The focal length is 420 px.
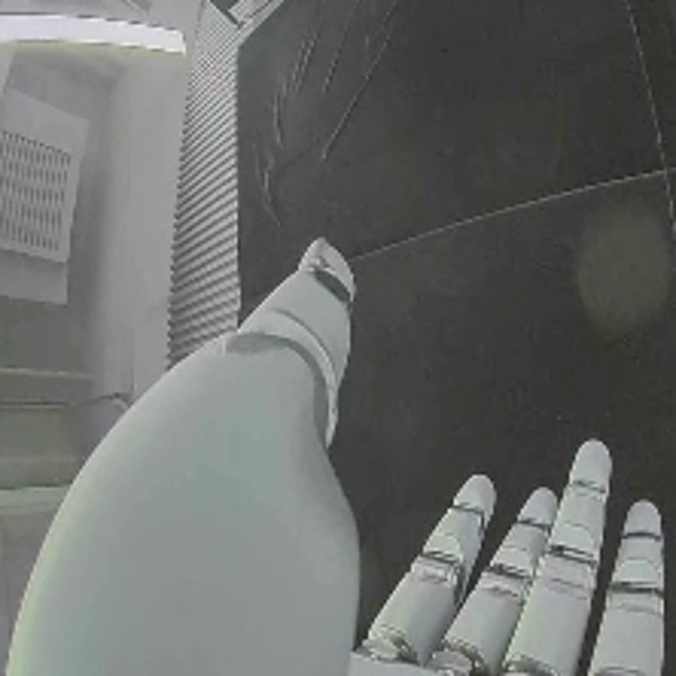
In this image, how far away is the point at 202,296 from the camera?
138.2 cm

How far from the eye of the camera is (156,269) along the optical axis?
1651 millimetres

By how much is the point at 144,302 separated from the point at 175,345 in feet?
0.991

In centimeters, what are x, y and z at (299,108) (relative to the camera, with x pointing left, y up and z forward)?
(10.1, 49.1, 105.6)

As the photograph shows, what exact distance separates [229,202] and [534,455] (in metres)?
1.069

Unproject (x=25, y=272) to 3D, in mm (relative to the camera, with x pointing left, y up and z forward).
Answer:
(1329, 270, 1499)

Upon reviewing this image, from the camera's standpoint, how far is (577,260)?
0.580 metres

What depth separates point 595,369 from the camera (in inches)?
21.43

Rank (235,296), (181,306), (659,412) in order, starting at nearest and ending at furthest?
(659,412) < (235,296) < (181,306)

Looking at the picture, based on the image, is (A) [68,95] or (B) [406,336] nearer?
(B) [406,336]

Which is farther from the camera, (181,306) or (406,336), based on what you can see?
(181,306)

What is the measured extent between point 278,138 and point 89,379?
3.908 ft

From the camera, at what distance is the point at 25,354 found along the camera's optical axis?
58.07 inches

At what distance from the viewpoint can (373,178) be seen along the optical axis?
874 mm

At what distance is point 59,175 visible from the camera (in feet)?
5.289

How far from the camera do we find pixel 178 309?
4.961 feet

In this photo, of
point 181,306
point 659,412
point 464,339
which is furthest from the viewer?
point 181,306

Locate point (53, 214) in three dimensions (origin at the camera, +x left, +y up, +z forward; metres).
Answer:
(1.255, 0.478, 1.593)

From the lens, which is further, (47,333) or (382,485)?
(47,333)

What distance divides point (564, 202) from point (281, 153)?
0.747 metres

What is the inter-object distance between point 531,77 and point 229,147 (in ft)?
3.153

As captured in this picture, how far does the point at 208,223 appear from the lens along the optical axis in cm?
137.9

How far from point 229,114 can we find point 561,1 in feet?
3.457
